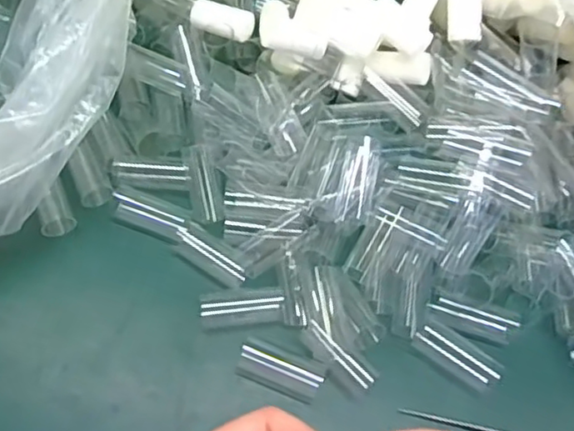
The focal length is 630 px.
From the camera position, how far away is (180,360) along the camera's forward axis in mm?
358

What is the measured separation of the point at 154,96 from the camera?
43.0 cm

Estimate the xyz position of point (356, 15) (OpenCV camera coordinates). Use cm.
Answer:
(4.6, -13.4, 42.9)

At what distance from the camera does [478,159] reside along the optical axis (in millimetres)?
415

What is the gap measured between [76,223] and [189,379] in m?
0.123

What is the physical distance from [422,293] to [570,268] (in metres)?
0.093

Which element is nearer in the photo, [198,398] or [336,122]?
[198,398]

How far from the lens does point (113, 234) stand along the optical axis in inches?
15.50

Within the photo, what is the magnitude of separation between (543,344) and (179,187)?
23.9 centimetres

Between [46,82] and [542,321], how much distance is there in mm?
319

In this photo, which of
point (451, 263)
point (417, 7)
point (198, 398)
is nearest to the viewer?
point (198, 398)

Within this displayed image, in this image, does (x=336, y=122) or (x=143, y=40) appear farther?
(x=143, y=40)

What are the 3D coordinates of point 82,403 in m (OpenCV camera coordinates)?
(-0.118, 0.109, 0.355)

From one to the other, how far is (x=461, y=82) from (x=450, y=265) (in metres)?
0.117

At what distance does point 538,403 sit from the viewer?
36.8 cm

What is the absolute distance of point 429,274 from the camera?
385 millimetres

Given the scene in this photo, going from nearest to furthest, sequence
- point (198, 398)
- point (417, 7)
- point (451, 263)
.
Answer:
point (198, 398)
point (451, 263)
point (417, 7)

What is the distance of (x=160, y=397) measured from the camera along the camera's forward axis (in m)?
0.350

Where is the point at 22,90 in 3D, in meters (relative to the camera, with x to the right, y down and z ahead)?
(-0.141, -0.067, 0.327)

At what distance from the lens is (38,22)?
344 mm

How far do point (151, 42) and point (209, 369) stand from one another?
238 millimetres

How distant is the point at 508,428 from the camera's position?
1.186ft

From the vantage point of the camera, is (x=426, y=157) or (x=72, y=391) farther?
(x=426, y=157)
